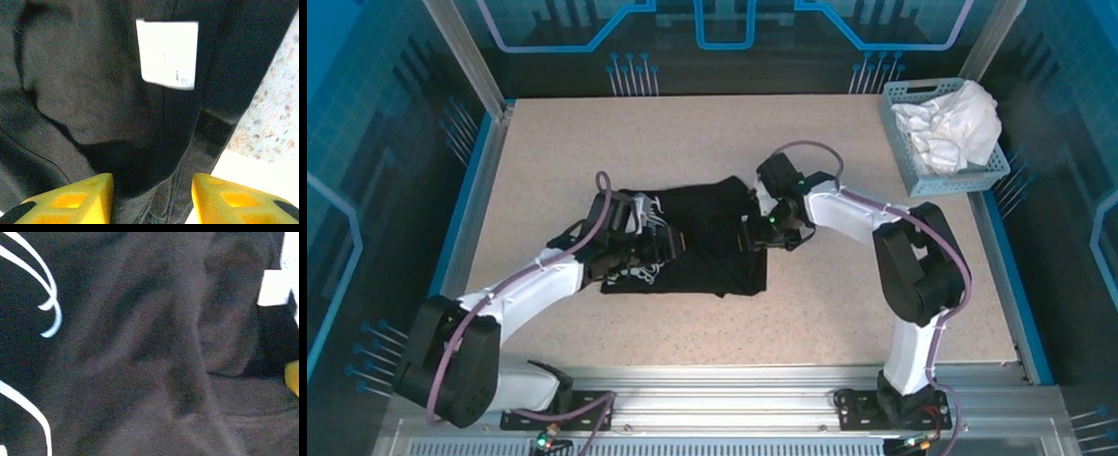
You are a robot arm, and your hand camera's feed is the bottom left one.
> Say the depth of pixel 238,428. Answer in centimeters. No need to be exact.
20 cm
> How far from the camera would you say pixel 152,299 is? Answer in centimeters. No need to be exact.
17 cm
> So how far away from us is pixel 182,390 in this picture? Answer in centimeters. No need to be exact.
18 cm
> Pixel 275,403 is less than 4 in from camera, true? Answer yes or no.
no
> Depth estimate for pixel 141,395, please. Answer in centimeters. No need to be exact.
16 cm
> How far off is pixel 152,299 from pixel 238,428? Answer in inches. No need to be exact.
4 in
